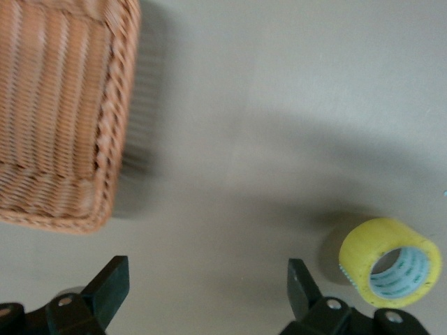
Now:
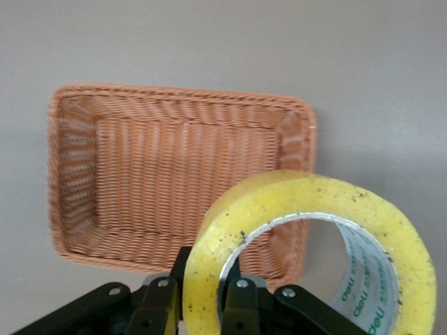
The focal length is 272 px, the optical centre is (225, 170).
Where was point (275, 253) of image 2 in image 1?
[94, 188]
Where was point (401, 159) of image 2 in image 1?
[262, 95]
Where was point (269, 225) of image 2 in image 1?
moved
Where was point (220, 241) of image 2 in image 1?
moved
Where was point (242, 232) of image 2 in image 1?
moved
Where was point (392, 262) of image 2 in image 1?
moved
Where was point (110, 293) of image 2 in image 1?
on the gripper
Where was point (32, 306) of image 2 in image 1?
out of view
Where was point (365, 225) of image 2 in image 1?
moved
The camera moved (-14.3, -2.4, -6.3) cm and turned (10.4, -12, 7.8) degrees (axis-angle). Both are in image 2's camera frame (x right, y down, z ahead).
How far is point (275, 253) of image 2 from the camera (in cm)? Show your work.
Same point in image 1: (94, 188)
Lens distortion: small
Corrected for the turn = (94, 188) rotated by (-10.4, 12, -7.8) degrees = (162, 249)
Shift in x = 162 - 275 = -113 px
Pixels from centre = 162 - 225 = -63 px
Depth = (focal length * move right - pixels from centre * move ahead) / shift = (272 * (-14.3) - (-63) * (-6.3)) / (-113) = (-3889.6 - 396.9) / (-113) = -4286.5 / (-113) = 37.9 cm
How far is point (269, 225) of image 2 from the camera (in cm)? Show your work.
Same point in image 1: it moved, so can't triangulate
Depth by eye ≈ 11.2 cm
